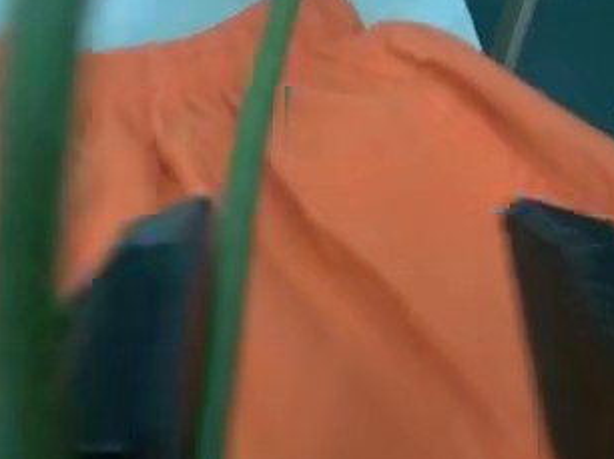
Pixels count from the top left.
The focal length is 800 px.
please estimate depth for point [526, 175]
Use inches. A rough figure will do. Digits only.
9
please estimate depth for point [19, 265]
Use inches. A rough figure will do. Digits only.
3
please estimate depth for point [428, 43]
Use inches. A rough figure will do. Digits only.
10
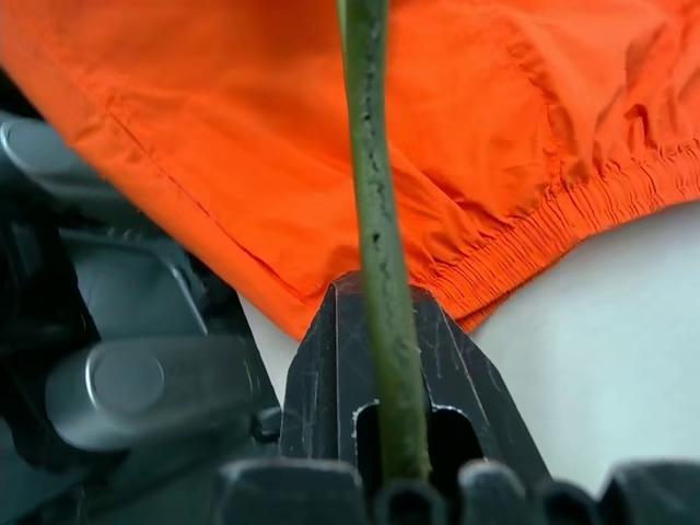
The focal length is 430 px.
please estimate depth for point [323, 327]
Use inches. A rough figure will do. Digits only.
3
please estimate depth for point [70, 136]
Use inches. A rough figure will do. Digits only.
8
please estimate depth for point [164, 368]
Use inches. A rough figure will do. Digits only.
14
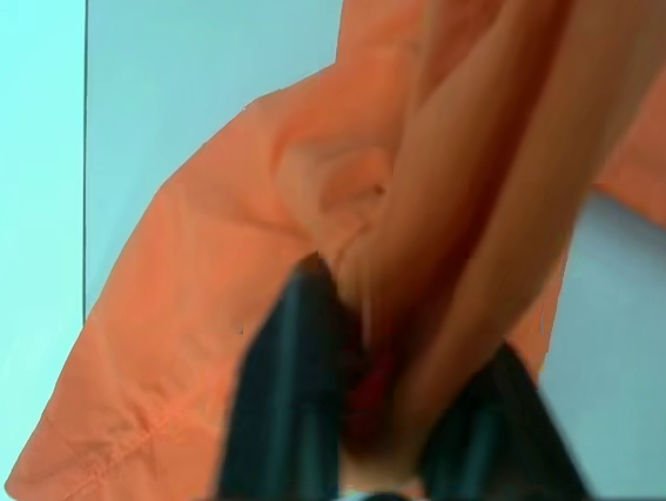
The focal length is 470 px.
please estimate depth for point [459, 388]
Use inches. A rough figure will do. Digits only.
3
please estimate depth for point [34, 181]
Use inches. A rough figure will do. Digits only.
10
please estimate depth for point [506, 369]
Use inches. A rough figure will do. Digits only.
3
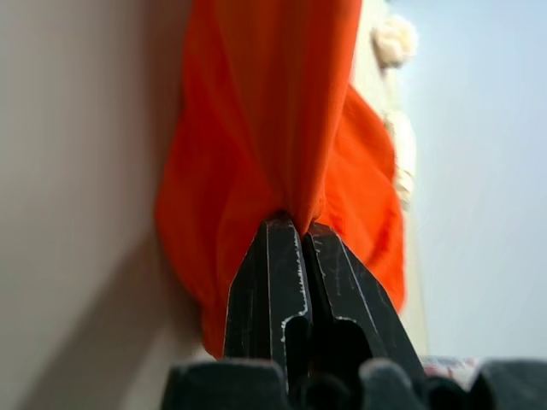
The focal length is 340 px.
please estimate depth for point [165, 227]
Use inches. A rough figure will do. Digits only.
5
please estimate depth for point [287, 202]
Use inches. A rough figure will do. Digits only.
3
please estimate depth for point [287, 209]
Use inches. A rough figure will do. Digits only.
3
